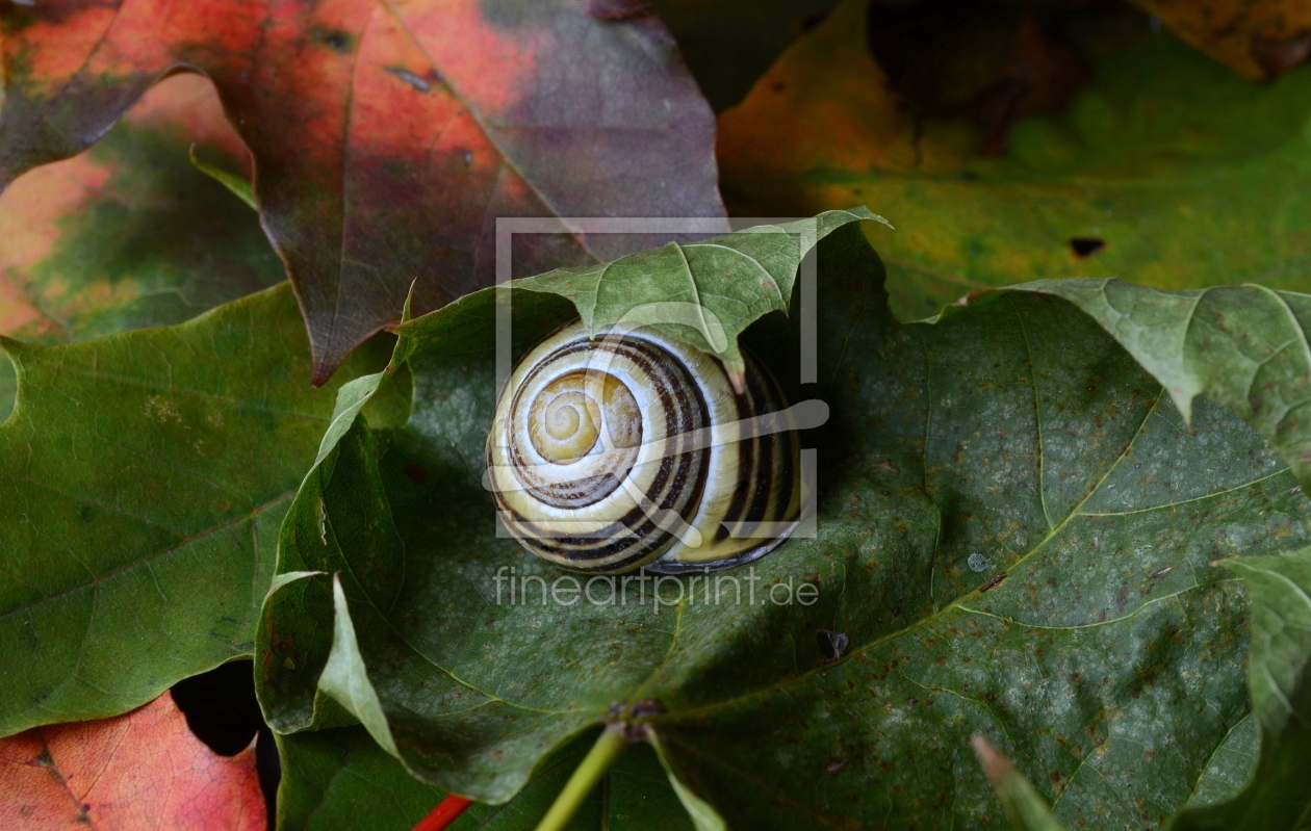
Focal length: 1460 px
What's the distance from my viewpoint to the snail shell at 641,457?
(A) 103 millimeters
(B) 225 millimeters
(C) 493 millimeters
A
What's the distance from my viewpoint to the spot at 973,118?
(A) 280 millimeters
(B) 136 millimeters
B
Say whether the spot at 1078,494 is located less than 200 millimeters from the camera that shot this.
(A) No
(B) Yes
B
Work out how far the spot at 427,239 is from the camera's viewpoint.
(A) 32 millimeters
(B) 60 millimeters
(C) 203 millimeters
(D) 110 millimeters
D
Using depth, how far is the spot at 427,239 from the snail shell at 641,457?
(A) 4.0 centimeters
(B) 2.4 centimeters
B
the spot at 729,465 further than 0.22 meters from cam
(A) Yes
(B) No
B
